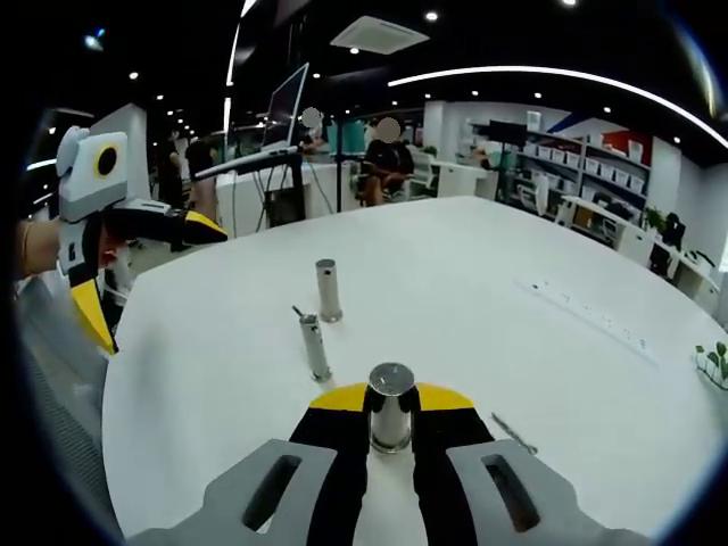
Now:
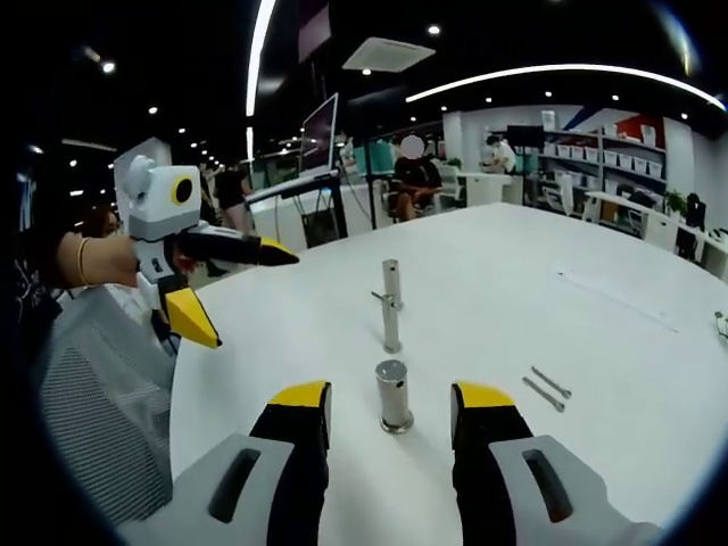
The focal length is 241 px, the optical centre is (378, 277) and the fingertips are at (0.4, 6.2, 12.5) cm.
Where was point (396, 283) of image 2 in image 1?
[332, 289]
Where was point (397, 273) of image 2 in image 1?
[334, 278]
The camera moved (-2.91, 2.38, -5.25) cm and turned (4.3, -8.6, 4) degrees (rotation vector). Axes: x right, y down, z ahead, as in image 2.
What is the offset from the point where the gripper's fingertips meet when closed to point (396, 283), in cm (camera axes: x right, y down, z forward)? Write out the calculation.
Same point in image 1: (332, 289)
Lens distortion: small
Corrected for the turn = (332, 289) rotated by (-4.3, 8.6, -4) degrees = (370, 309)
Shift in x = 370 - 396 = -26 px
Pixels from centre = 370 - 378 = -8 px
Depth = (focal length · move right - pixels from centre · move ahead) / shift = (241 · (-2.91) - (-8) · (-5.25)) / (-26) = (-701.31 - 42) / (-26) = -743.31 / (-26) = 28.6 cm
Right of the camera = (x - centre x) · depth / focal length = (396 - 378) · 28.6 / 241 = 2.1 cm
Down from the camera = (y - centre y) · depth / focal length = (283 - 277) · 28.6 / 241 = 0.7 cm
From the fingertips = (right, down, depth) - fingertips = (2.1, 0.7, 28.6) - (0.4, 6.2, 12.5) = (1.7, -5.5, 16.1) cm
Between the fingers? no
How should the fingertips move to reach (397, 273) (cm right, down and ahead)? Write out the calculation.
Same point in image 1: (334, 278)
Lens distortion: small
Corrected for the turn = (334, 278) rotated by (-4.3, 8.6, -4) degrees = (371, 298)
Shift in x = 371 - 397 = -26 px
Pixels from centre = 371 - 378 = -7 px
Depth = (focal length · move right - pixels from centre · move ahead) / shift = (241 · (-2.91) - (-7) · (-5.25)) / (-26) = (-701.31 - 36.75) / (-26) = -738.06 / (-26) = 28.4 cm
Right of the camera = (x - centre x) · depth / focal length = (397 - 378) · 28.4 / 241 = 2.2 cm
Down from the camera = (y - centre y) · depth / focal length = (273 - 277) · 28.4 / 241 = -0.5 cm
From the fingertips = (right, down, depth) - fingertips = (2.2, -0.5, 28.4) - (0.4, 6.2, 12.5) = (1.8, -6.7, 15.9) cm
Between the fingers? no
